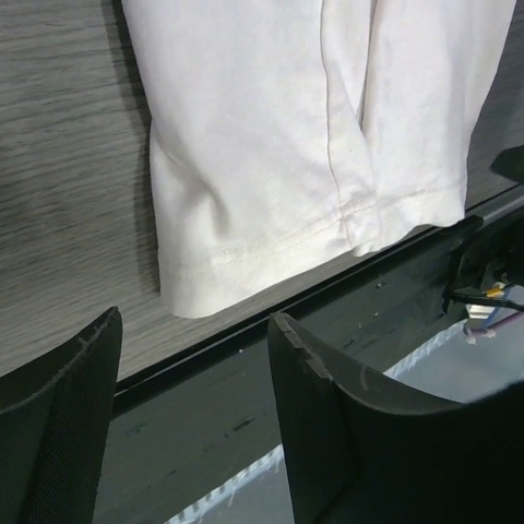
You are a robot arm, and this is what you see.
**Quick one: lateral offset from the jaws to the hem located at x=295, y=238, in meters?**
right by 0.044 m

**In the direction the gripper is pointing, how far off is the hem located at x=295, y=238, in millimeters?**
approximately 52 mm

